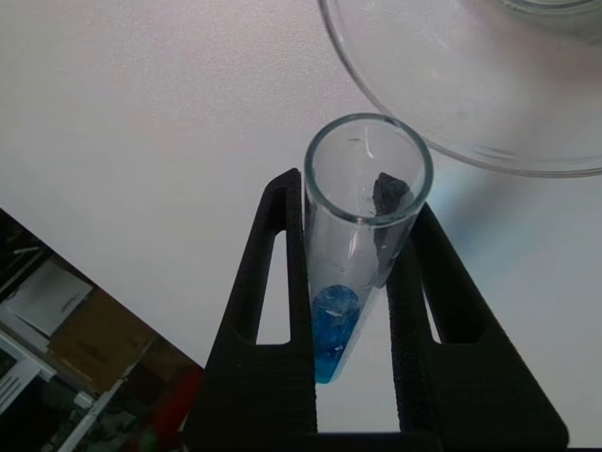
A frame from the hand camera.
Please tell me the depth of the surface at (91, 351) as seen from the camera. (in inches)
90.1 inches from the camera.

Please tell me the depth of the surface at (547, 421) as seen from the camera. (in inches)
2.7 inches from the camera.

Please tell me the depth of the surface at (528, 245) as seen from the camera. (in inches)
7.3 inches from the camera.

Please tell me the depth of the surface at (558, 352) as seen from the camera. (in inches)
8.6 inches from the camera.

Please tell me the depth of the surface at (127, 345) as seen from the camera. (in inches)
93.2 inches from the camera.

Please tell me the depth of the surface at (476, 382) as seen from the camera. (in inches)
2.9 inches from the camera.

